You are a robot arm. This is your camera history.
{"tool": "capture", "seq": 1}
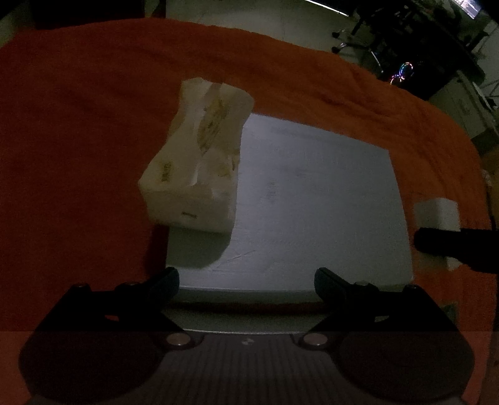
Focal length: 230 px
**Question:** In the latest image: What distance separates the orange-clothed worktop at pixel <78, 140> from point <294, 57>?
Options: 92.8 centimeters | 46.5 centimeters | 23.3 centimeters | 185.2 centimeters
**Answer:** 46.5 centimeters

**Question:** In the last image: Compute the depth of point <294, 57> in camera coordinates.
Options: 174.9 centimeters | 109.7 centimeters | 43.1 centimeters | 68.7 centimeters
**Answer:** 43.1 centimeters

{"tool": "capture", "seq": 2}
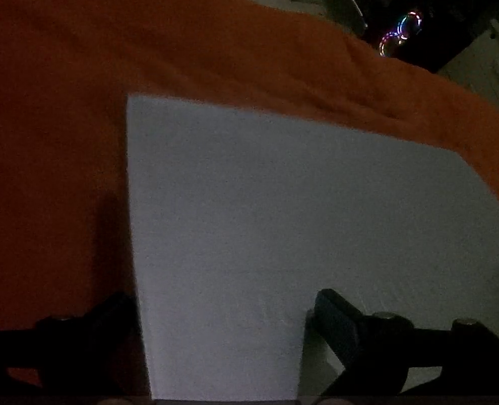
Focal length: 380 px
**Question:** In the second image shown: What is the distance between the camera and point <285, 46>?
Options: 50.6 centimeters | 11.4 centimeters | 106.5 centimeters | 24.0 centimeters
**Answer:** 50.6 centimeters

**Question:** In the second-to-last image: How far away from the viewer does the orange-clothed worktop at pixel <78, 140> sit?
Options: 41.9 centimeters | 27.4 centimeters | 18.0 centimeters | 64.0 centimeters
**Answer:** 27.4 centimeters

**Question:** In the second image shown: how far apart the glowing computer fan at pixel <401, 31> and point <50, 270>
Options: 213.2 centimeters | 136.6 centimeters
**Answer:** 136.6 centimeters

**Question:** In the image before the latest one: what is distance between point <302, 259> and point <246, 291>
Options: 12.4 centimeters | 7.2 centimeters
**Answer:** 7.2 centimeters

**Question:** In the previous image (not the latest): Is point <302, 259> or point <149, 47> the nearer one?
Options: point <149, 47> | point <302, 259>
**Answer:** point <302, 259>

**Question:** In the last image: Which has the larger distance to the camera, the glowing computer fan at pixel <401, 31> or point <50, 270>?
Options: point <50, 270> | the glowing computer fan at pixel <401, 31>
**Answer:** the glowing computer fan at pixel <401, 31>

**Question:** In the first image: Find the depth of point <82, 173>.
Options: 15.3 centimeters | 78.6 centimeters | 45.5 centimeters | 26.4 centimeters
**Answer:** 26.4 centimeters

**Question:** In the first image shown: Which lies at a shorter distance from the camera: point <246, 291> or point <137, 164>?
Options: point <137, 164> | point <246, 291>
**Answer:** point <246, 291>

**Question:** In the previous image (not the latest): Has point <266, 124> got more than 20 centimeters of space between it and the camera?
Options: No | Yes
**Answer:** Yes

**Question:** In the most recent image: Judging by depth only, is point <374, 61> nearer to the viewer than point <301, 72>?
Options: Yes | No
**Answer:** No

